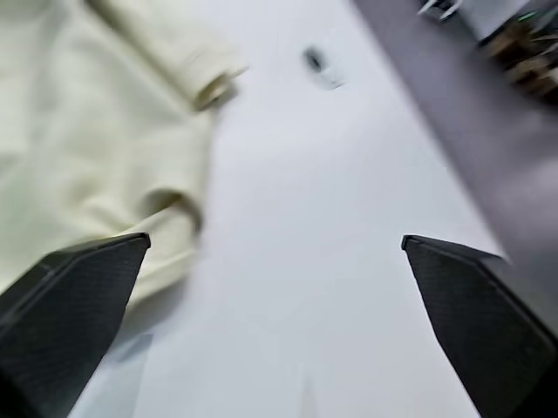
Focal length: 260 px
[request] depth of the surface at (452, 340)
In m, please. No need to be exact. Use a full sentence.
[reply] From the viewpoint of this photo, the surface at (452, 340) is 0.07 meters away.
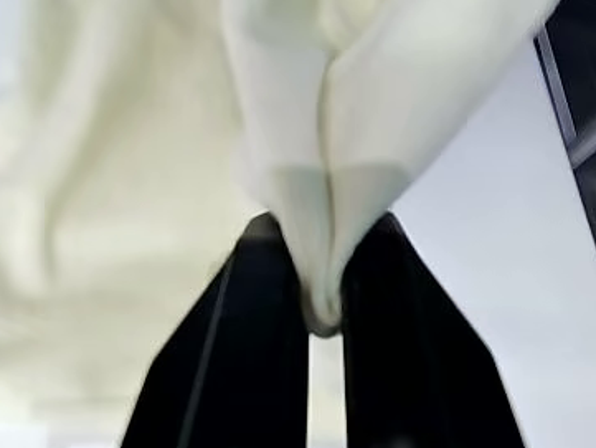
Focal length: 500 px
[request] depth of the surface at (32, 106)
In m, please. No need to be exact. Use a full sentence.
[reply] From the viewpoint of this photo, the surface at (32, 106) is 0.21 meters away.
